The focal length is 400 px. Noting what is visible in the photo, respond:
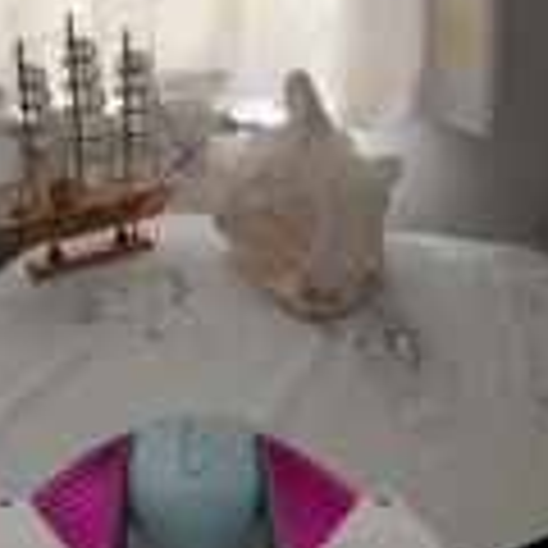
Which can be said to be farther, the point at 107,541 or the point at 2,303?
the point at 2,303

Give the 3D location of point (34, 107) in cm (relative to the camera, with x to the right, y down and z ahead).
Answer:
(-17.8, -13.2, 24.7)

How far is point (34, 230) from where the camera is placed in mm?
296

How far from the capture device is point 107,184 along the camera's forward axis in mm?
342

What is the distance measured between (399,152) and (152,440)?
665 mm

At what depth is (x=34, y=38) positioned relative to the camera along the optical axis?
46.0 centimetres

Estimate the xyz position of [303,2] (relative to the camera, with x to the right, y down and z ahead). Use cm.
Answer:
(6.0, -37.9, 46.5)

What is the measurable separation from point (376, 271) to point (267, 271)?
11.6 centimetres

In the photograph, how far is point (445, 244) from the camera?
1.641ft

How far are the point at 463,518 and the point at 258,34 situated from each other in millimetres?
602

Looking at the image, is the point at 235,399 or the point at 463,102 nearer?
the point at 235,399

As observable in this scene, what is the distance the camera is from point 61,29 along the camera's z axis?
18.18 inches

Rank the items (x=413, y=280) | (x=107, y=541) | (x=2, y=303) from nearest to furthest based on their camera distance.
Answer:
(x=107, y=541) → (x=2, y=303) → (x=413, y=280)

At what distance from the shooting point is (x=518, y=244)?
76.0 cm

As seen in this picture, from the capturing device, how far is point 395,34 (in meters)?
0.451

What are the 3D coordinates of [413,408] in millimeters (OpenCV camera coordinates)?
(104, 95, 266)

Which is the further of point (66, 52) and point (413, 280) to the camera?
point (413, 280)

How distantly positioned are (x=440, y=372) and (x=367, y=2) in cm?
46.6

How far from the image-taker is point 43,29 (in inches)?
17.87

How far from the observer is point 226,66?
0.576 meters

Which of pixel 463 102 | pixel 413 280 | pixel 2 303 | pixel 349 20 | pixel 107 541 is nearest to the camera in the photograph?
pixel 107 541

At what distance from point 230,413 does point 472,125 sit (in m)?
0.603

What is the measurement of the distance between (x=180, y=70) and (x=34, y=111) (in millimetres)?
389
